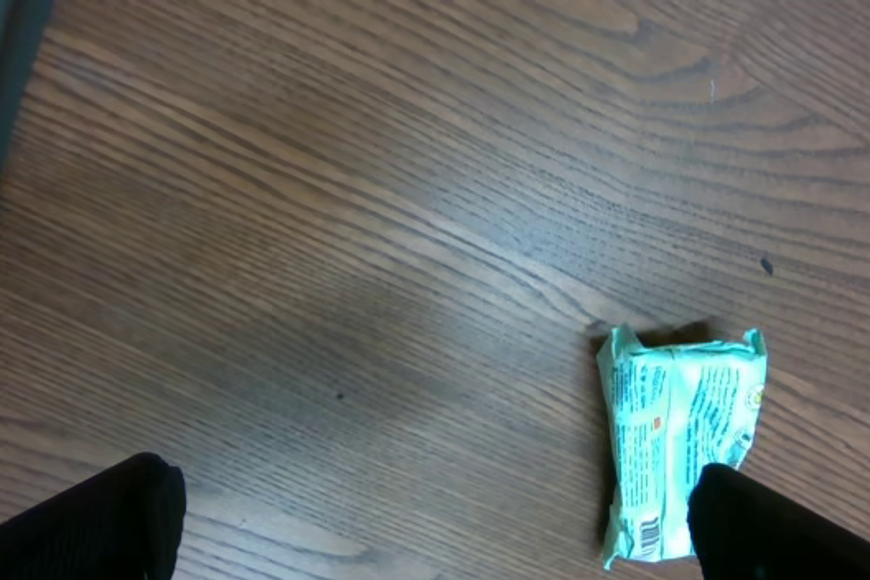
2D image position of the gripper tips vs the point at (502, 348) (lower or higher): lower
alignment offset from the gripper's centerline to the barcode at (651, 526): 104 millimeters right, 135 millimeters down
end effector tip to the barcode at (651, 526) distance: 201 millimeters
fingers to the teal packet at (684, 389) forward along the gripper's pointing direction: 126 millimeters
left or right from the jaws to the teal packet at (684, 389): right
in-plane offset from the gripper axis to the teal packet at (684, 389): 113 millimeters right, 69 millimeters down
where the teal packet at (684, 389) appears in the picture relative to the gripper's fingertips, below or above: above
